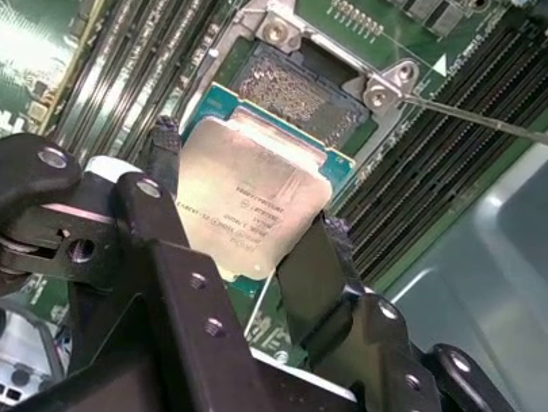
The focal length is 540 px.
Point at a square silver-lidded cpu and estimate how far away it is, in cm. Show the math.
Position in the image: (252, 184)
Opposite edges: (184, 144), (301, 235)
Apparent size = sqrt((301 - 184)^2 + (235 - 144)^2) = 148 px
Physical size: about 4.2 cm
Distance from the camera = focal length * physical size / apparent size = 540 * 4.2 / 148 = 15.3 cm
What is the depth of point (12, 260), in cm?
10.0
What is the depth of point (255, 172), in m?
0.141
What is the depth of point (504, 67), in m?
0.194
